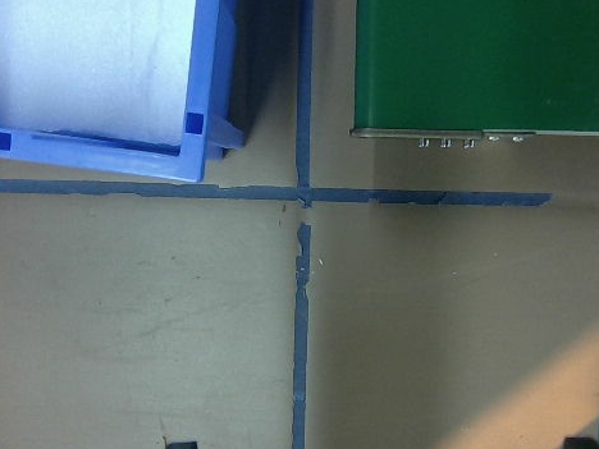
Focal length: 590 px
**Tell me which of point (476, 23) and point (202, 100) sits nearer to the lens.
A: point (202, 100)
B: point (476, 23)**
A

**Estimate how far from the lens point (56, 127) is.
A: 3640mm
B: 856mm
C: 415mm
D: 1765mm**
C

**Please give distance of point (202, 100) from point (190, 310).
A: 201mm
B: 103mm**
A

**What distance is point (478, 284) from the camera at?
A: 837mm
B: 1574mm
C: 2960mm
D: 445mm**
D

